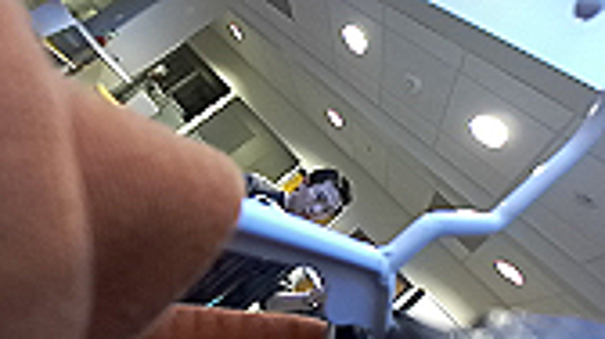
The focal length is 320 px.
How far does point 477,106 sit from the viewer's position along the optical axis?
6.408ft

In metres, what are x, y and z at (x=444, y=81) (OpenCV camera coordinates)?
(0.928, -0.615, 2.039)

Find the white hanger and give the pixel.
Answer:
(361, 261)

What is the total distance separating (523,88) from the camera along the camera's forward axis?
164.2cm

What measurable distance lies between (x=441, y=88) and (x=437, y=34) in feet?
1.19

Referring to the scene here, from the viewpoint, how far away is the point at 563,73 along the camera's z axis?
1.45 m

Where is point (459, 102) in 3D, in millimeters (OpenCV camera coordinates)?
(1027, -482, 2056)

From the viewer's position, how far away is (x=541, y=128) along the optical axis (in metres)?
1.69

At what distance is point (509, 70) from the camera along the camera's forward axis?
1646 mm

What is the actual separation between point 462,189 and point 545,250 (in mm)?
639

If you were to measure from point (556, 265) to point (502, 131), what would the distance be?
3.231ft

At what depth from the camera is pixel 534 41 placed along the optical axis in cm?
152.6

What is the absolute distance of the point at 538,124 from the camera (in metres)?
1.70

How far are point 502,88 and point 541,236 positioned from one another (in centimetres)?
111.9

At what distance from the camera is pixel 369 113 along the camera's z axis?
9.215 ft
